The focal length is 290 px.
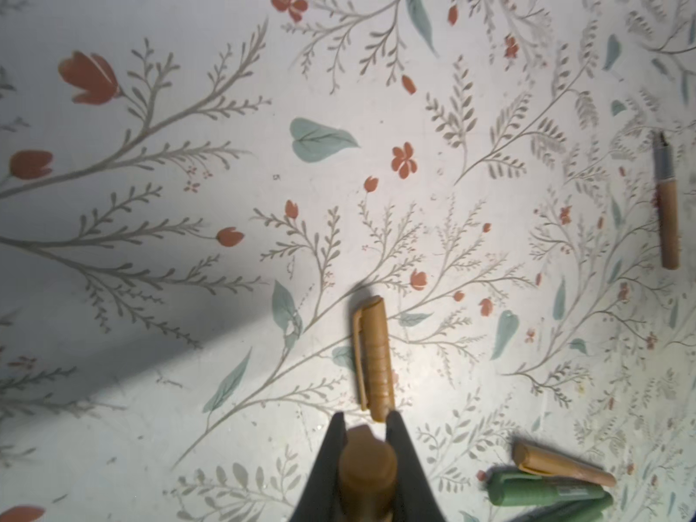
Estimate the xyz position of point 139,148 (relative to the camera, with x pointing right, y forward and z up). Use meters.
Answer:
(-0.074, 0.109, 0.038)

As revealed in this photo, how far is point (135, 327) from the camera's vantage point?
0.366ft

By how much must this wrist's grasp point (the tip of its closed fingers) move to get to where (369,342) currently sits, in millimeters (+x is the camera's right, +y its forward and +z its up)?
(5, 43, 14)

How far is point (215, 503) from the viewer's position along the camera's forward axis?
0.125 metres

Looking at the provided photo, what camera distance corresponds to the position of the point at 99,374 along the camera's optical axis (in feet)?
0.356

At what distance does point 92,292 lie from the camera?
10.6 cm

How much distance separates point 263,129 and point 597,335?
28.4 cm

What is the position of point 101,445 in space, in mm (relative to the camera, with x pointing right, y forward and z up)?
(-88, 110, -62)

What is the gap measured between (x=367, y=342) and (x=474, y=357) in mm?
83

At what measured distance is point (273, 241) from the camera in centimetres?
12.8

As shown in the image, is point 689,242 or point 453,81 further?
point 689,242

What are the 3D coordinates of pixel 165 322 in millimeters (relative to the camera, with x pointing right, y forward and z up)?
(-69, 115, -22)

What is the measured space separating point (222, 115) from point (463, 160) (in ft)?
0.413

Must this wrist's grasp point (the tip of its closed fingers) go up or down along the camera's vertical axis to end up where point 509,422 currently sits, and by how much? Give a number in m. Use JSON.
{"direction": "down", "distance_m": 0.053}

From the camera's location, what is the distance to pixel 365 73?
14.0 cm

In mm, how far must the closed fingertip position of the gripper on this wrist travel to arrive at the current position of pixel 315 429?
55

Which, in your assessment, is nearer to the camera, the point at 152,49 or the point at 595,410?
the point at 152,49

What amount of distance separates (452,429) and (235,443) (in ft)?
0.403

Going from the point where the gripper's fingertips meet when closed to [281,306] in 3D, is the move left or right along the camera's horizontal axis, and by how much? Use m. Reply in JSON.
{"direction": "left", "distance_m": 0.034}

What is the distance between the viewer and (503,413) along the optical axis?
0.627 feet

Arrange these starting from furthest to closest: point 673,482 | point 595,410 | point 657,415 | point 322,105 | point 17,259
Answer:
point 673,482 > point 657,415 > point 595,410 > point 322,105 > point 17,259

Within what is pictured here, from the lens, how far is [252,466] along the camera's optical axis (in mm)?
130

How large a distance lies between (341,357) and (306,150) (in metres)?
0.093

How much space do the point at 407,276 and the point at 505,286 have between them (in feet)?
0.250

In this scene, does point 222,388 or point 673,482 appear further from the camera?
point 673,482

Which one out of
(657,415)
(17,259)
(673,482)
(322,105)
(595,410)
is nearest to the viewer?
(17,259)

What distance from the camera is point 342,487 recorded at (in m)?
0.064
